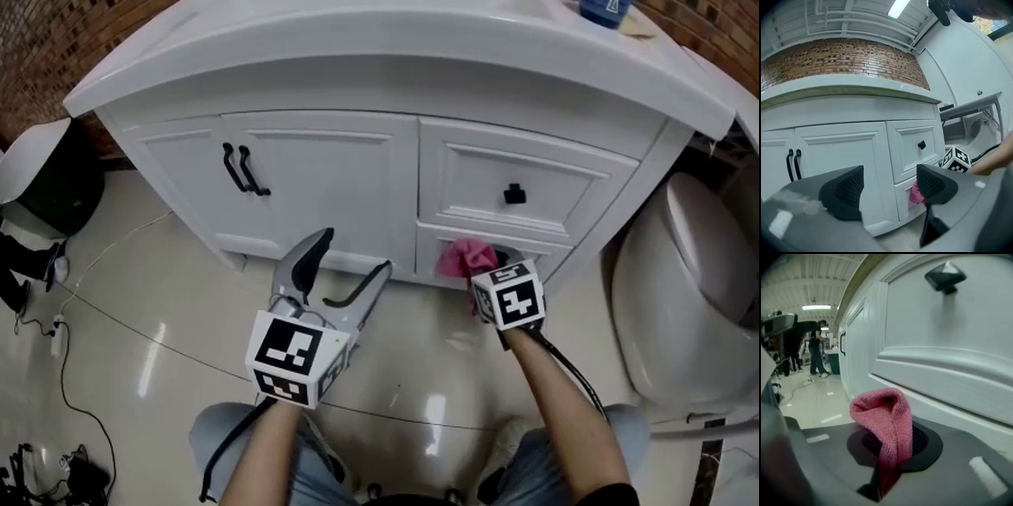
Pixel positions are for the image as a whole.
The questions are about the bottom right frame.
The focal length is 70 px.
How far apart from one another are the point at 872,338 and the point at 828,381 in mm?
1665

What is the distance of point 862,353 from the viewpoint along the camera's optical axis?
183mm

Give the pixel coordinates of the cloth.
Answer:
(886, 421)

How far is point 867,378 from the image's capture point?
0.180m

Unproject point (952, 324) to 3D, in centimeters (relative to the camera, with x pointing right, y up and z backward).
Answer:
(5.6, 5.0, -4.0)

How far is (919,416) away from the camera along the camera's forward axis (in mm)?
82

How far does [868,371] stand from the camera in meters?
0.169

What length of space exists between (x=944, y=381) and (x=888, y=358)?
3.12 inches

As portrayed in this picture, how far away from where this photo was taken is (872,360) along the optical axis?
0.146 meters

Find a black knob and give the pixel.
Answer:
(946, 276)

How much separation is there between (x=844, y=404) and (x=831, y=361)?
144.3 cm

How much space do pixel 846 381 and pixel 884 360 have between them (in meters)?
0.438

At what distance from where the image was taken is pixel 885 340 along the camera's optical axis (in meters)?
0.110

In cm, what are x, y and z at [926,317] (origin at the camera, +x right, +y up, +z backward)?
(3.9, 6.6, -5.6)

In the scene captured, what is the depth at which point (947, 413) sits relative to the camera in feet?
0.178

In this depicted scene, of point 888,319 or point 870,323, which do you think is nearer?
point 888,319

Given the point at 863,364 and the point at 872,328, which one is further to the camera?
the point at 863,364

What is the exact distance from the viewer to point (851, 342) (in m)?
0.259
